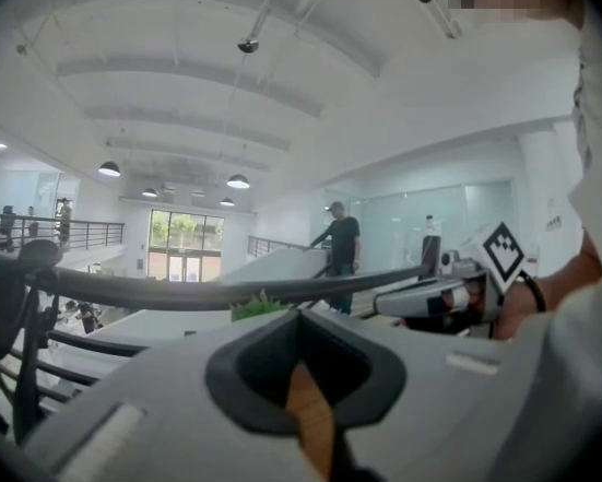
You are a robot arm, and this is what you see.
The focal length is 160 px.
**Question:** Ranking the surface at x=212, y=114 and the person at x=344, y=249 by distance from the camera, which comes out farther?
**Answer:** the surface at x=212, y=114

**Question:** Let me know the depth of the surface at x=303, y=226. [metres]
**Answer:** 3.891 m

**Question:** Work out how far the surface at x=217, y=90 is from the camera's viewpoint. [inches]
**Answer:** 87.0 in

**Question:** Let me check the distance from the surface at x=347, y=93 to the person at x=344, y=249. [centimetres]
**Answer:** 273.0 cm

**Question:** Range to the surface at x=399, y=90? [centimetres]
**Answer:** 143.0 cm

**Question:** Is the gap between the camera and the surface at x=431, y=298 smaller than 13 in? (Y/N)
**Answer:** Y

